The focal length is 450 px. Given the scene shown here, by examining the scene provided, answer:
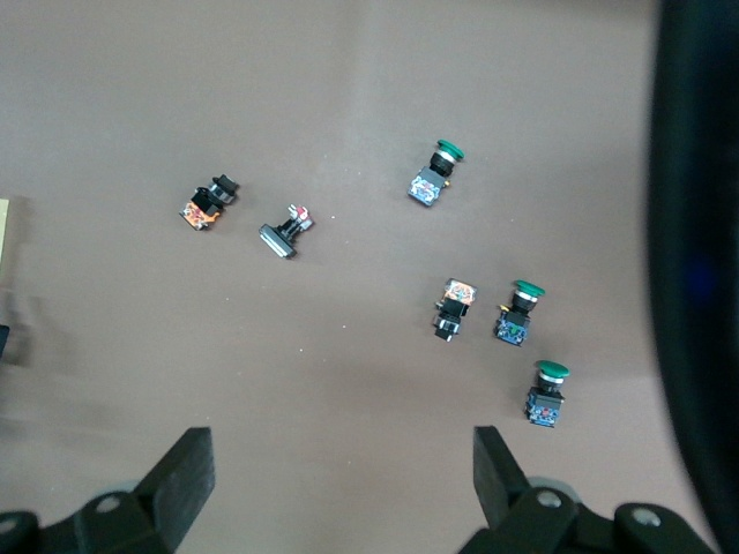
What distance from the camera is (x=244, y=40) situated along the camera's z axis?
579mm

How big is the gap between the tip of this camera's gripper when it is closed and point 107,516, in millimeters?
80

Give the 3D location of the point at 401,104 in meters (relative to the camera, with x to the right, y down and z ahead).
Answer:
(0.037, -0.224, 0.572)

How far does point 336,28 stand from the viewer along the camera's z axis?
1.870ft

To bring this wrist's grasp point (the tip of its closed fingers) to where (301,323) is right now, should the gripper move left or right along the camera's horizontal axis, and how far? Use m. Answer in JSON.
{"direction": "left", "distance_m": 0.084}

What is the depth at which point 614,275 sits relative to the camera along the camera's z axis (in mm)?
574

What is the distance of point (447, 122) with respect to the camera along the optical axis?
1.873ft

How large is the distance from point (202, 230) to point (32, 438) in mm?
399

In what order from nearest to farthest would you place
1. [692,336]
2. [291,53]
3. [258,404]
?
[692,336]
[291,53]
[258,404]

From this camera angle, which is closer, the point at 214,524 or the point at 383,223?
the point at 383,223

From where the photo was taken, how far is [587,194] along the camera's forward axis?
1.862 feet

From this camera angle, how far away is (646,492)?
0.594m

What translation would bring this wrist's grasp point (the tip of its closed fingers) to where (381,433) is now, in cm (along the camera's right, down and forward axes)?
(2.4, 15.2, 44.5)

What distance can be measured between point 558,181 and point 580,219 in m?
0.057

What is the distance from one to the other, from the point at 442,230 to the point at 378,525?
41.8cm

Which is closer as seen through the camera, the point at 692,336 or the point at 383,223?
the point at 692,336

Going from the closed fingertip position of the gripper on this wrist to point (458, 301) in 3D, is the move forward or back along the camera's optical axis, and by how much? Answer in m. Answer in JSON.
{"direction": "forward", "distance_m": 0.401}

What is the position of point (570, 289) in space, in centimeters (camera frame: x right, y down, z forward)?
(25.8, 1.3, 57.9)

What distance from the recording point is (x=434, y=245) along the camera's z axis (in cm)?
58.4

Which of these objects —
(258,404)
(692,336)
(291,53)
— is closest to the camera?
(692,336)

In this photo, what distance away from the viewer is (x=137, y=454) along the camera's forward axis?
63.5cm

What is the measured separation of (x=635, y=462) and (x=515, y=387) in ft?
0.626

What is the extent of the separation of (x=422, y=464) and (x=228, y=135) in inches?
20.25

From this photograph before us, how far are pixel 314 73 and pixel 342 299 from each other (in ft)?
0.974

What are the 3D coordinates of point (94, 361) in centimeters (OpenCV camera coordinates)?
(-39.4, 11.8, 62.8)

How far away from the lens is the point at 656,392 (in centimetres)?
58.3
